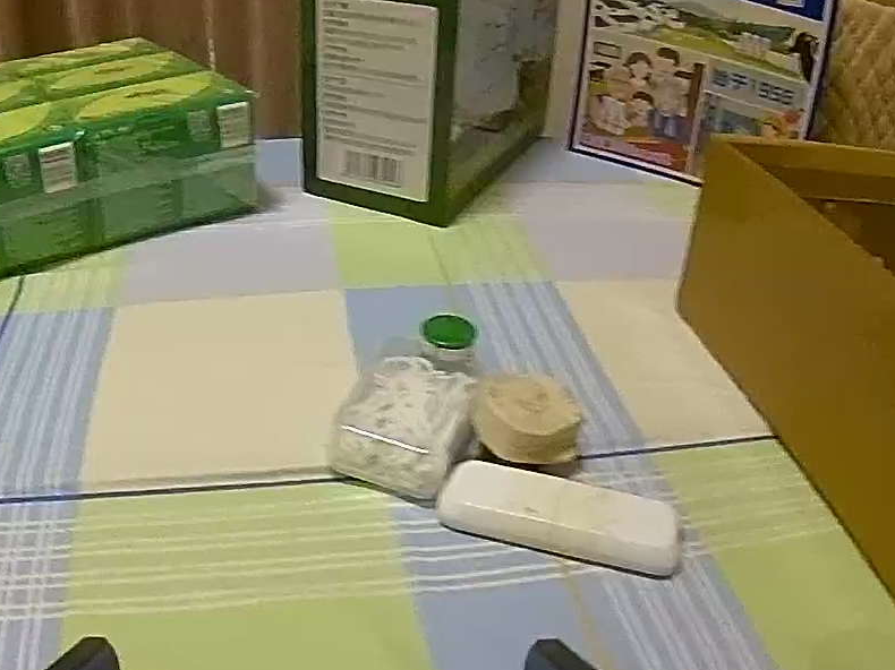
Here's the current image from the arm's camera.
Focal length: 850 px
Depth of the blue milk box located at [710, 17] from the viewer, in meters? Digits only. 0.613
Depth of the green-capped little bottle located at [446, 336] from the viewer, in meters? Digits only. 0.450
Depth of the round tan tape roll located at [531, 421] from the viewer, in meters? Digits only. 0.389
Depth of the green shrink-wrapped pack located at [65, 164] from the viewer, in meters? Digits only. 0.523
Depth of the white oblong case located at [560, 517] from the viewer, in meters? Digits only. 0.369
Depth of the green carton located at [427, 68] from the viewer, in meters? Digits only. 0.547
